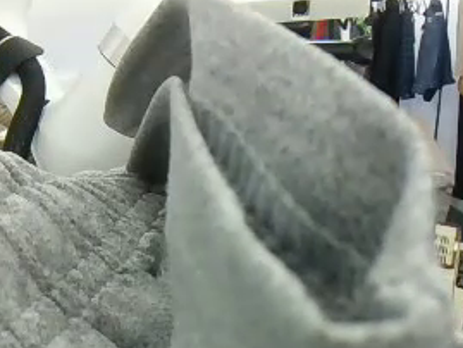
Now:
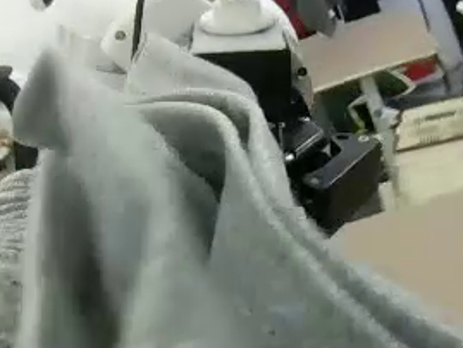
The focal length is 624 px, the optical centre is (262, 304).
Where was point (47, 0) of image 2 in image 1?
out of view
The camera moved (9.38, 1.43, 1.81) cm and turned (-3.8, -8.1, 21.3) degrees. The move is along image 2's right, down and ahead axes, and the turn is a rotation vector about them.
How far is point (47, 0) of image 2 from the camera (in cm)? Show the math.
In image 1: out of view, so can't triangulate
Depth ≈ 228.6 cm
